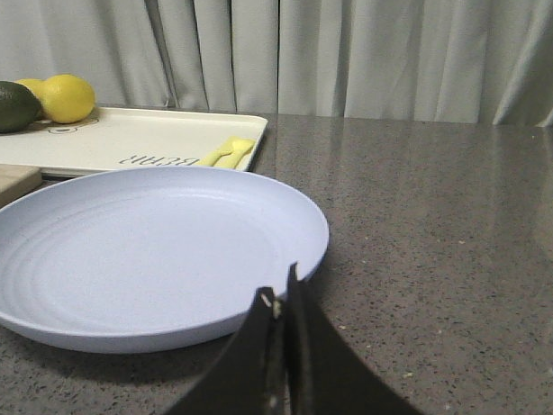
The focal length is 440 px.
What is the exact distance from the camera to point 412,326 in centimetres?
25.7

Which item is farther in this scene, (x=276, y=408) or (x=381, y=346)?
(x=381, y=346)

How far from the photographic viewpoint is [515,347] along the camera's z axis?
24.4 centimetres

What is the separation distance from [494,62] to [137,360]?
68.4cm

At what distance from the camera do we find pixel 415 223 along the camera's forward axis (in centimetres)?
37.8

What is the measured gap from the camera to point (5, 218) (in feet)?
1.000

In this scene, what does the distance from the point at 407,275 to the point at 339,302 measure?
60mm

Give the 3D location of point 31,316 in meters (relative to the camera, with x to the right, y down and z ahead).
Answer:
(-0.133, 0.059, 0.244)

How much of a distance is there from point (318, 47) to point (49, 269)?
569 millimetres

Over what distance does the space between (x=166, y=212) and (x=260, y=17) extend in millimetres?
446

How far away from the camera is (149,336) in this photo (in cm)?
20.0

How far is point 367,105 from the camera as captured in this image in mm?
733

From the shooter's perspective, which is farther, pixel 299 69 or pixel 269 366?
pixel 299 69

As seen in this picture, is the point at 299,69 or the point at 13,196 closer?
the point at 13,196

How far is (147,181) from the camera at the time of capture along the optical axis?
395mm

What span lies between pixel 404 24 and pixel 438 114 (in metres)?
0.151

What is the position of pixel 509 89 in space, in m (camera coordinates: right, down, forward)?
(0.362, -0.183, 0.692)

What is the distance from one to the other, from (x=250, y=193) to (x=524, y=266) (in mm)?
214

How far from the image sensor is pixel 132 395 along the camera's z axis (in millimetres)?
208

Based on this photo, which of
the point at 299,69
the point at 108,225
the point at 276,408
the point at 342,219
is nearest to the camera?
the point at 276,408

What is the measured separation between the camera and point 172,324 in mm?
247

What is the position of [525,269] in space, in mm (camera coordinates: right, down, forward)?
(175, 44, 316)

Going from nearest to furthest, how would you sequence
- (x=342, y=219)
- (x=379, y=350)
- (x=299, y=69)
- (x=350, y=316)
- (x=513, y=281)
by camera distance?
1. (x=379, y=350)
2. (x=350, y=316)
3. (x=513, y=281)
4. (x=342, y=219)
5. (x=299, y=69)
